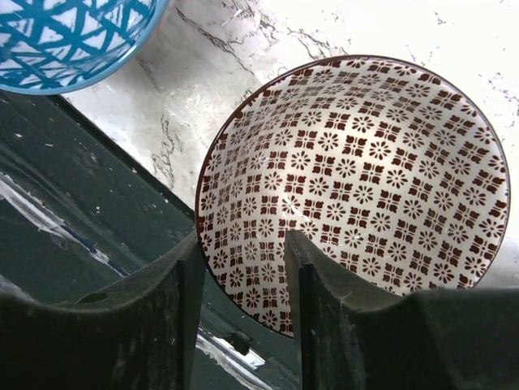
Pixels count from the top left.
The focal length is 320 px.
I need the red-diamond-patterned bowl @ (361,152) at the blue bowl @ (60,45). Do I move it left or right in the picture?
Left

When the blue bowl @ (60,45) is moved to the red-diamond-patterned bowl @ (361,152), is the motion up or down in the image?
Down

